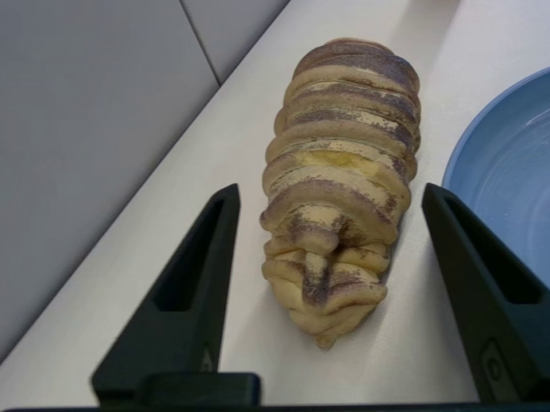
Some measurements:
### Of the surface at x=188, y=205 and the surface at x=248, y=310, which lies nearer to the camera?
The surface at x=248, y=310.

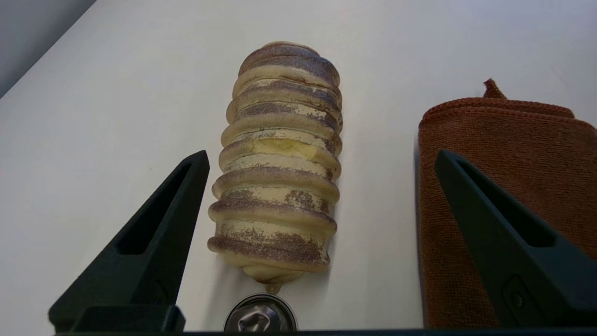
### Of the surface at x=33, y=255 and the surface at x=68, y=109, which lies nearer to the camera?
The surface at x=33, y=255.

